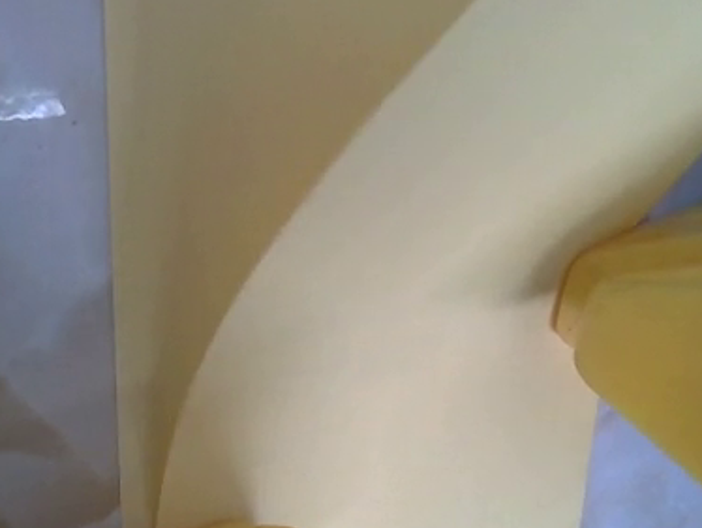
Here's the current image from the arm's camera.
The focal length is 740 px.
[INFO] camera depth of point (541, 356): 12.3 centimeters.
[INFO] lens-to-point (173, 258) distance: 7.2 centimeters.
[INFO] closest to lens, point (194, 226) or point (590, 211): Point (194, 226).
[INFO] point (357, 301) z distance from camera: 9.0 centimeters.
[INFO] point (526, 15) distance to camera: 9.8 centimeters.
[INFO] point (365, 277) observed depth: 9.0 centimeters.
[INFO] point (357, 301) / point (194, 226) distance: 2.5 centimeters.
